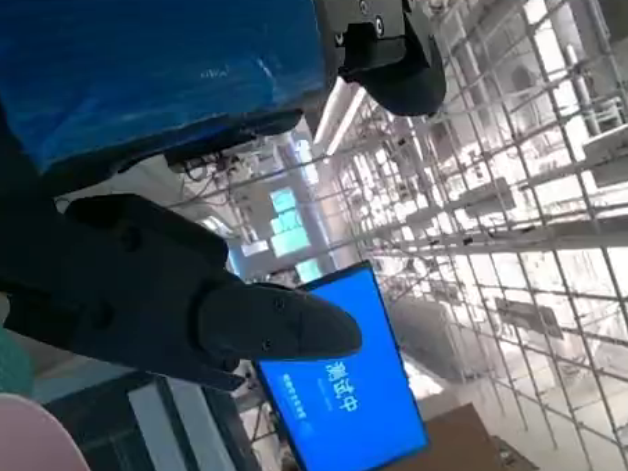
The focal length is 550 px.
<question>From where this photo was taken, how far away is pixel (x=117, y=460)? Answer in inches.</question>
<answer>around 47.8 in</answer>
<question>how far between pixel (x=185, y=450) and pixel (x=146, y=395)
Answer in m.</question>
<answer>around 0.131 m</answer>
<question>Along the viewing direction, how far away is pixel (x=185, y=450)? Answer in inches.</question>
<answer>around 41.1 in</answer>
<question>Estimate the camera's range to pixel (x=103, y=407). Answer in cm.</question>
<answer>around 120.8 cm</answer>
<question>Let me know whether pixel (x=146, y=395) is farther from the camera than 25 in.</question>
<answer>yep</answer>
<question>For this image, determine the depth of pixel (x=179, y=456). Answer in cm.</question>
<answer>around 103.5 cm</answer>
